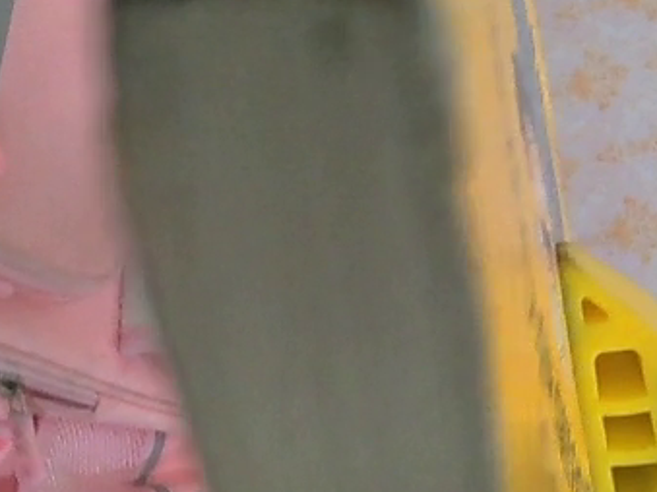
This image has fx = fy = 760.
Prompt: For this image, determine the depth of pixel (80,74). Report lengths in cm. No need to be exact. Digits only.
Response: 35

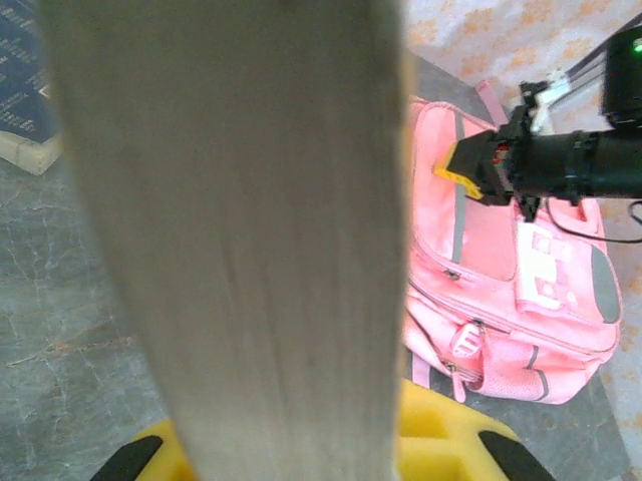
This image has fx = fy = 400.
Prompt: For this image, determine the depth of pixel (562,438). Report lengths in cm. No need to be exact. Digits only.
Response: 53

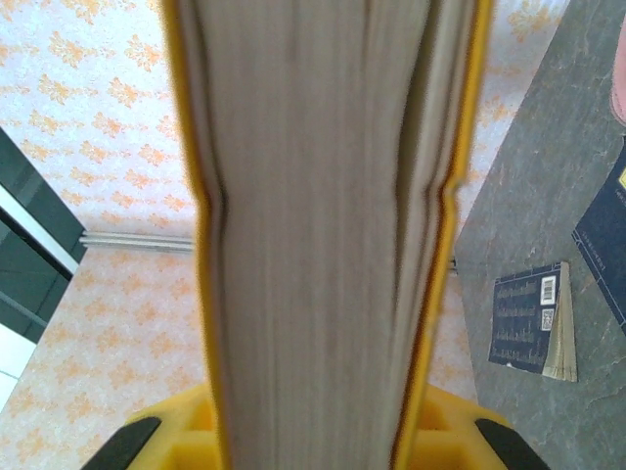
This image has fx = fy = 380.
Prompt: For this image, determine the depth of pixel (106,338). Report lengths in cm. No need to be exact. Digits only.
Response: 86

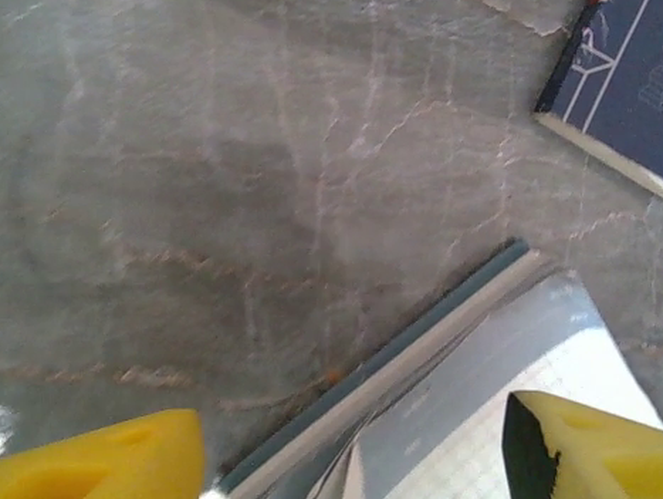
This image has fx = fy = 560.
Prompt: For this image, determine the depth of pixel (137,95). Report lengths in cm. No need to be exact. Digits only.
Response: 12

